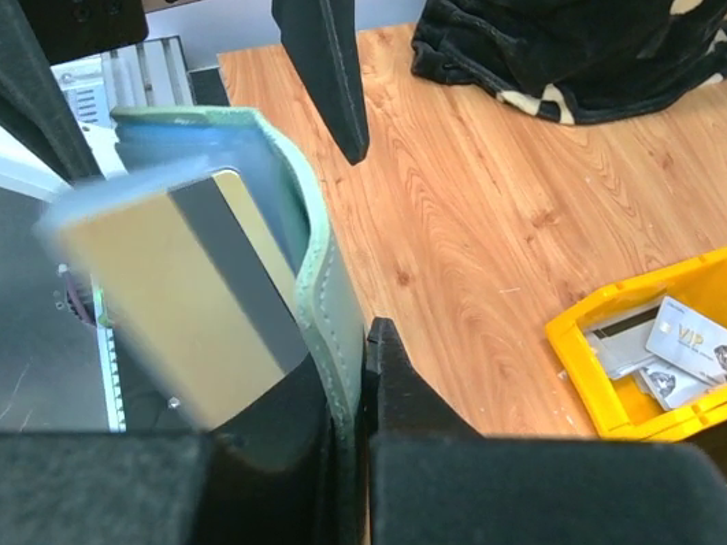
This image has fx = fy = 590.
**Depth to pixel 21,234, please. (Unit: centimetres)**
57.2 cm

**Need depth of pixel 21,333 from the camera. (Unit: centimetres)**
52.7 cm

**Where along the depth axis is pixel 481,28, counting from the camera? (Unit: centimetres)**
64.0 cm

